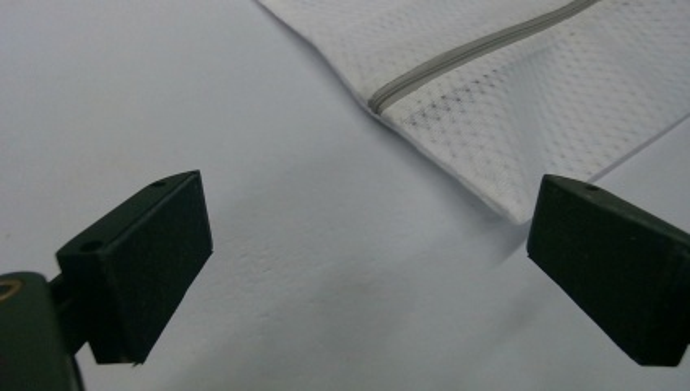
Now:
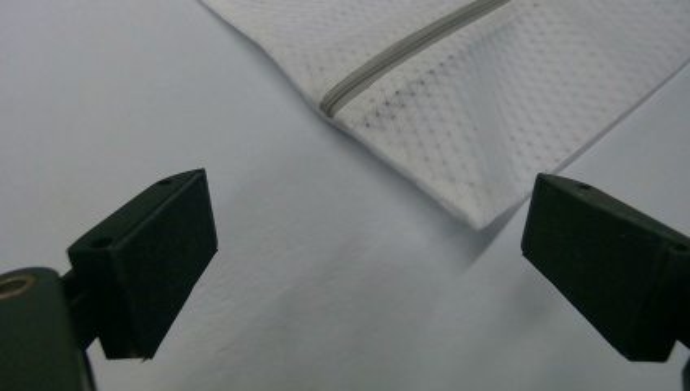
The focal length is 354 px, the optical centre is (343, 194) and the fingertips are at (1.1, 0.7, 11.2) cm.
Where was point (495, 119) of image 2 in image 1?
[533, 131]
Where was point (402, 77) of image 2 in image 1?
[449, 84]
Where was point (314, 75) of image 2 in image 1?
[364, 74]
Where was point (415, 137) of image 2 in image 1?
[459, 138]
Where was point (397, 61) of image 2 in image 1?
[444, 69]
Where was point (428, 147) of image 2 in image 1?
[472, 148]
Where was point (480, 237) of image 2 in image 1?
[518, 232]
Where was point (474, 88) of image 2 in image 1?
[515, 100]
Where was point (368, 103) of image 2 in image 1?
[415, 104]
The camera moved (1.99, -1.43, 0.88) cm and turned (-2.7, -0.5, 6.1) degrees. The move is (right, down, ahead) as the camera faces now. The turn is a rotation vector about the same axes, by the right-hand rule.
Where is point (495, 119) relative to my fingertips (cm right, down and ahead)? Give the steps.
In image 1: (533, 131)
Lens distortion: small
Corrected for the turn = (533, 131) rotated by (2.7, 0.5, -6.1) degrees = (530, 93)
Parallax in x = 530 - 495 = 35 px
Pixels from centre = 530 - 343 = 187 px
Depth = (focal length * move right - pixels from centre * move ahead) / parallax = (354 * 1.99 - 187 * 0.88) / 35 = (704.46 - 164.56) / 35 = 539.9 / 35 = 15.4 cm
Right of the camera = (x - centre x) * depth / focal length = (495 - 343) * 15.4 / 354 = 6.6 cm
Down from the camera = (y - centre y) * depth / focal length = (119 - 194) * 15.4 / 354 = -3.3 cm
Offset = (right, down, depth) - fingertips = (6.6, -3.3, 15.4) - (1.1, 0.7, 11.2) = (5.5, -4.0, 4.2) cm
Is that point where the fingertips would close? no
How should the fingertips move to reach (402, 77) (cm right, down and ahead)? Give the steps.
In image 1: (449, 84)
Lens distortion: small
Corrected for the turn = (449, 84) rotated by (2.7, 0.5, -6.1) degrees = (441, 54)
Parallax in x = 441 - 402 = 39 px
Pixels from centre = 441 - 343 = 98 px
Depth = (focal length * move right - pixels from centre * move ahead) / parallax = (354 * 1.99 - 98 * 0.88) / 39 = (704.46 - 86.24) / 39 = 618.22 / 39 = 15.9 cm
Right of the camera = (x - centre x) * depth / focal length = (402 - 343) * 15.9 / 354 = 2.6 cm
Down from the camera = (y - centre y) * depth / focal length = (77 - 194) * 15.9 / 354 = -5.3 cm
Offset = (right, down, depth) - fingertips = (2.6, -5.3, 15.9) - (1.1, 0.7, 11.2) = (1.5, -6.0, 4.7) cm
Is that point where the fingertips would close? no
